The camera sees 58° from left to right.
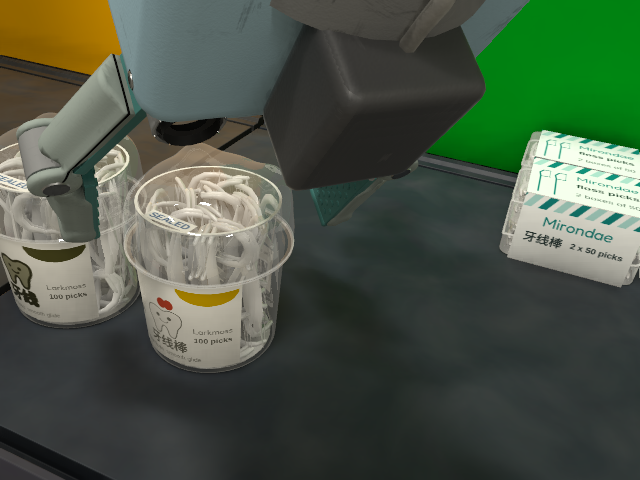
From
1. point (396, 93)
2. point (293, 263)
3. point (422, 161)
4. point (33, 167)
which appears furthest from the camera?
point (422, 161)

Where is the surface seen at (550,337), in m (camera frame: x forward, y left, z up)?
(0.293, -0.118, -0.050)

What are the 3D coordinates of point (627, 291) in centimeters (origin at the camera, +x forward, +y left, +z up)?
(33.4, -18.0, -3.0)

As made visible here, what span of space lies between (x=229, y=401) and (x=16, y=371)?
93mm

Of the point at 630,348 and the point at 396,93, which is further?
the point at 630,348

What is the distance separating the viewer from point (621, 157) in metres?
0.388

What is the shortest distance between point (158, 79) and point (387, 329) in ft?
0.675

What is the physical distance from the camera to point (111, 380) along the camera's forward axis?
0.246 meters

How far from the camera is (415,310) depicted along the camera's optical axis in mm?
304

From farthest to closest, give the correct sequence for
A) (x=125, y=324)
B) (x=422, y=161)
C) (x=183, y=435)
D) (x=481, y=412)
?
(x=422, y=161) > (x=125, y=324) > (x=481, y=412) > (x=183, y=435)

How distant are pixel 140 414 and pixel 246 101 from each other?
0.159m

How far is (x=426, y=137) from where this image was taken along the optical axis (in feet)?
0.385

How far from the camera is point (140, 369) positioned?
0.253 m

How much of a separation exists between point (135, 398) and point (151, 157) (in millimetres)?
243

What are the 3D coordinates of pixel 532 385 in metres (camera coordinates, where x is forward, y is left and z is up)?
(0.263, -0.098, -0.067)

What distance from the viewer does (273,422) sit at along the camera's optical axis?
0.768 ft

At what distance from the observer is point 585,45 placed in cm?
39.6

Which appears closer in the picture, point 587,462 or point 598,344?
point 587,462

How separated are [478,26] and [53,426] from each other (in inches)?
8.22

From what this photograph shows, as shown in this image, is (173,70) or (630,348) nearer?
(173,70)

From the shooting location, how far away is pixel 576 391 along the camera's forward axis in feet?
0.860

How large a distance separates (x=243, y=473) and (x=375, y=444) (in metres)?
0.053

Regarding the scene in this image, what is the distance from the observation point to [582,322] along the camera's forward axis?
1.004 ft
